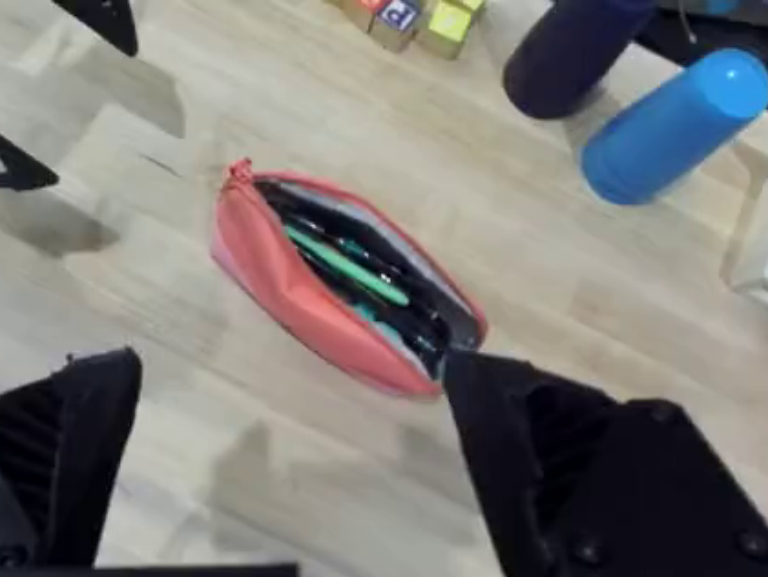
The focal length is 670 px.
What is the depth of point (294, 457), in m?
0.528
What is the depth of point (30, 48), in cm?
57.2
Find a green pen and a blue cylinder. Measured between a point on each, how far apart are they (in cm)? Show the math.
Green pen: at (320, 247), depth ~ 51.8 cm
Blue cylinder: at (668, 130), depth ~ 49.4 cm
Gap across the image ~ 27.1 cm
Depth gap = 51.8 - 49.4 = 2.4 cm
Straight-line distance = sqrt(gap across the image**2 + depth gap**2) = sqrt(27.1**2 + 2.4**2) = 27.2 cm
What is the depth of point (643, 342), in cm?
56.8
